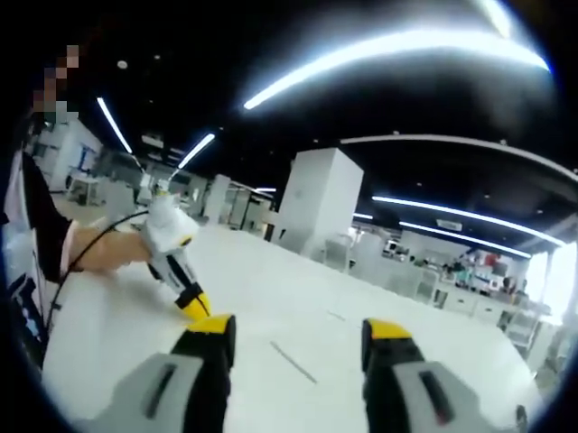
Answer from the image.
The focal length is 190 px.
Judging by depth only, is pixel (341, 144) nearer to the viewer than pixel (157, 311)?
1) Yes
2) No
2
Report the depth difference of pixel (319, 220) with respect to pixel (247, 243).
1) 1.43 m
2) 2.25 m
2
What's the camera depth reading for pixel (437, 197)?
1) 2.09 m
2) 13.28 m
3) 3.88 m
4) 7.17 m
3
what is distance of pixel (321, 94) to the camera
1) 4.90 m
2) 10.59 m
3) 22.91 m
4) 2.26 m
4
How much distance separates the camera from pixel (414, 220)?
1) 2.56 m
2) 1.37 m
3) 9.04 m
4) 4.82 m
4
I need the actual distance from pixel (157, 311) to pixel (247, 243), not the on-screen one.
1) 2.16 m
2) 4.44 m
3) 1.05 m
3
